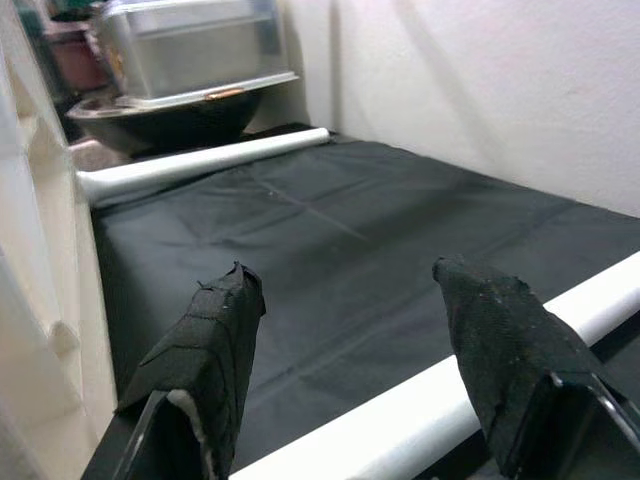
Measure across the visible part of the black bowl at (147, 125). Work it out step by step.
Physical span ≈ 34.0 cm
Edges: (84, 129), (250, 120)
Span in the image = √((250 − 84)² + (129 − 120)²) = 166 px
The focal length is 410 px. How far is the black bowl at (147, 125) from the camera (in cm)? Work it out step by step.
Distance = focal length × physical span / span in the image = 410 × 34.0 / 166 = 84.0 cm
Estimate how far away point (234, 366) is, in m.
0.078
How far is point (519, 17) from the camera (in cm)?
46.0
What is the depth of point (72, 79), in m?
0.937
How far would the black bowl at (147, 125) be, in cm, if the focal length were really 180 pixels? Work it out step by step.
Distance = focal length × physical span / span in the image = 180 × 34.0 / 166 = 36.9 cm
